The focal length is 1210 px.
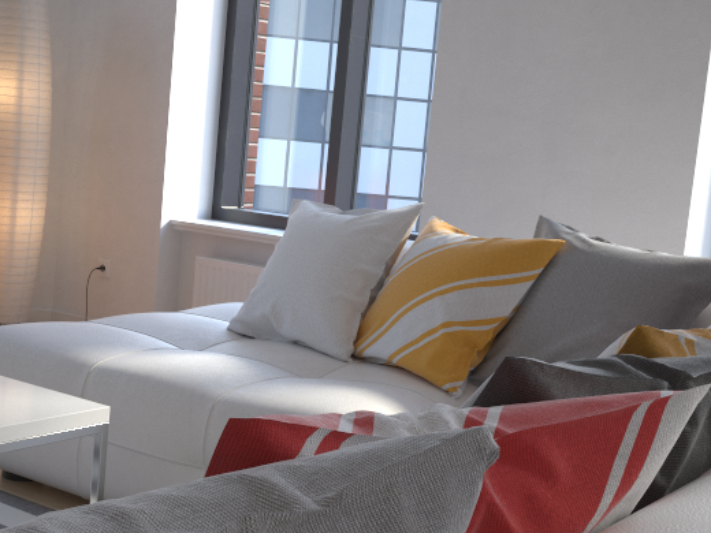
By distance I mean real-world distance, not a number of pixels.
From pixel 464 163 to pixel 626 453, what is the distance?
3.43 meters

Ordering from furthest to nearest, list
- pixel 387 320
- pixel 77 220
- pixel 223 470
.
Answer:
pixel 77 220, pixel 387 320, pixel 223 470

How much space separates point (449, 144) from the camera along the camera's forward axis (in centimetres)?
450

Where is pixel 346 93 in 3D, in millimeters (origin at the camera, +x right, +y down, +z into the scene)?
(-40, -732, 5163)

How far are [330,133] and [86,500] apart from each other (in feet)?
7.87

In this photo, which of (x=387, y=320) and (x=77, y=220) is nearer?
(x=387, y=320)

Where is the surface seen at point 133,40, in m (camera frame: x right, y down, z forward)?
(-0.99, -1.00, 5.35)

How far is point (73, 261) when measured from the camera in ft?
18.4

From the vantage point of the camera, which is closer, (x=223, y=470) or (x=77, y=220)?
(x=223, y=470)

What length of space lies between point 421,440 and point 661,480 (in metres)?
0.56

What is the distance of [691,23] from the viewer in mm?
4008

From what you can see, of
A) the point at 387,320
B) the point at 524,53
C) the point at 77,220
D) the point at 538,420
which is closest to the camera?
the point at 538,420

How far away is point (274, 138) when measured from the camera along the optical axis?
217 inches

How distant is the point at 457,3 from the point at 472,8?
0.07 meters

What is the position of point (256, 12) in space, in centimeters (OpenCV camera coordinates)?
(-45, -116, 555)

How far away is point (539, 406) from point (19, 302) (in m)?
4.42

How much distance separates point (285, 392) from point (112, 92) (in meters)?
2.98

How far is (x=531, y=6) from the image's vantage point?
431cm

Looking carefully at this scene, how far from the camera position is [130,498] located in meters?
0.71

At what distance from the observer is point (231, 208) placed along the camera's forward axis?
556cm

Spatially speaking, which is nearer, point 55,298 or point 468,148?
point 468,148

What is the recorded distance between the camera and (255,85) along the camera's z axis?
219 inches

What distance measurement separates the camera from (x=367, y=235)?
3.41 meters
